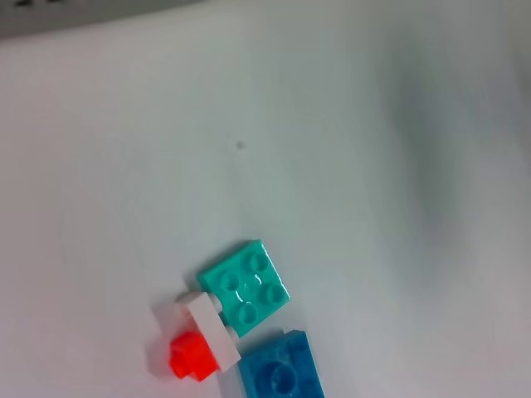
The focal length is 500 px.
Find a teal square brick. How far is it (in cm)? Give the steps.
Location: (246, 287)
Edges: (221, 302), (274, 266)
Span in pixels = √((274 − 221)² + (302 − 266)²) = 64 px
Real span ≈ 2.8 cm
Distance from the camera = focal length × real span ÷ span in pixels = 500 × 2.8 ÷ 64 = 21.9 cm
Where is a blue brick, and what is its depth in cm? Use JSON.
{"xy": [283, 377], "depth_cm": 21.7}
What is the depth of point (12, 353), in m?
0.175
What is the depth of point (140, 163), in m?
0.207
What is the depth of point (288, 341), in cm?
22.0
